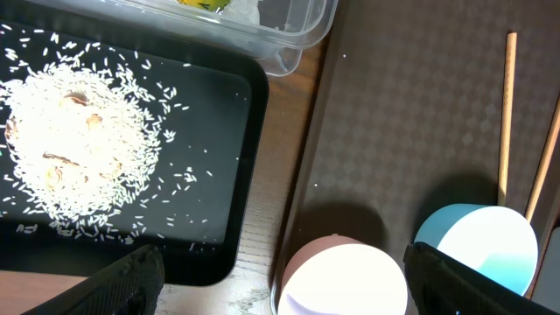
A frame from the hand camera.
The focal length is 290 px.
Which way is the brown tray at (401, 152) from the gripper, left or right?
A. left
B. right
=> B
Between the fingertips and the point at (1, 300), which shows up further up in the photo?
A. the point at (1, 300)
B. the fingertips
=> B
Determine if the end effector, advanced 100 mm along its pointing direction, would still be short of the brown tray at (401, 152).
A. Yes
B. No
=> A
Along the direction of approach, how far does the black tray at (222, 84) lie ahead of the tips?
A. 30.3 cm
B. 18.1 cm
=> B
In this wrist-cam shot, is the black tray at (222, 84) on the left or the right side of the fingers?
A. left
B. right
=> A
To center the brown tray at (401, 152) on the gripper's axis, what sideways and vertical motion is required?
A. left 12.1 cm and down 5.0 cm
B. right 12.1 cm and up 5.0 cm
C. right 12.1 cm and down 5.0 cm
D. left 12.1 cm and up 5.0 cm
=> C
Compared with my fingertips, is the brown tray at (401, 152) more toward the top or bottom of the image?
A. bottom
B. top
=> B
